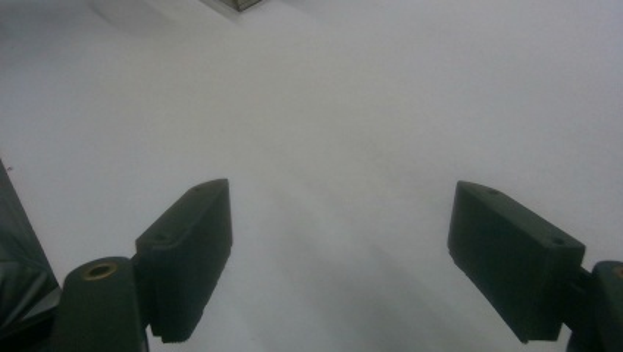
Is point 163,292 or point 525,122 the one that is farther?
point 525,122

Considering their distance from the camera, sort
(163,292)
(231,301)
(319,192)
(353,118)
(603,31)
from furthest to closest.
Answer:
(603,31)
(353,118)
(319,192)
(231,301)
(163,292)

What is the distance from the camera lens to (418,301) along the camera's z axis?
0.421 ft

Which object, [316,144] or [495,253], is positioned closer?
[495,253]

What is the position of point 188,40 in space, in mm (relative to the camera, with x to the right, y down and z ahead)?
(-92, -102, 240)

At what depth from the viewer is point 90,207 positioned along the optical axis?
6.35 inches

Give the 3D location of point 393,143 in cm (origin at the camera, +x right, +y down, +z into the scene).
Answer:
(4.5, -1.8, 17.5)

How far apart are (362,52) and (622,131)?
15.5 centimetres

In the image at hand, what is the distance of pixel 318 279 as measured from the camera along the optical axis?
5.32 inches

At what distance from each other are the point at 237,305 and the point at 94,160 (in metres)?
0.12

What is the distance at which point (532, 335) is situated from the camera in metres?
0.07

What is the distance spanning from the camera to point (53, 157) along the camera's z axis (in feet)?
0.60

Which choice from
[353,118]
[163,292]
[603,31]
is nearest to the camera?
[163,292]

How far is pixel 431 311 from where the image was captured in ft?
0.41

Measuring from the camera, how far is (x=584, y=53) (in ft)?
0.69

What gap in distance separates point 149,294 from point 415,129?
155 millimetres

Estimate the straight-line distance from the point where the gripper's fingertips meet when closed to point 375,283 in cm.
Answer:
4.7

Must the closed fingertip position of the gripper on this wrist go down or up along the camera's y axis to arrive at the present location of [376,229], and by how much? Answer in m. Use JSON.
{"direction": "down", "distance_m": 0.018}

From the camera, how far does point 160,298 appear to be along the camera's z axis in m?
0.07

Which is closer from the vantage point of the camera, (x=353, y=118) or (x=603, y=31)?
(x=353, y=118)

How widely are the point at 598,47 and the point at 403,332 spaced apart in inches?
9.14

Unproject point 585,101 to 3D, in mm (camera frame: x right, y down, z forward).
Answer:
(160, -43, 185)

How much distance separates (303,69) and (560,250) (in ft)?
0.59

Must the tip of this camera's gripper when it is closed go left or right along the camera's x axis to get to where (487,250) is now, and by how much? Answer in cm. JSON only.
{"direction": "right", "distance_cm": 3.7}

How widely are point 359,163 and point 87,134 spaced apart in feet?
0.53

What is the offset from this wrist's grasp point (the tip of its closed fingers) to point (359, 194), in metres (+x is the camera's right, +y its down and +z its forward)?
(0.015, 0.003, 0.045)

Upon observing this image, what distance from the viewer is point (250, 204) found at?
157 mm
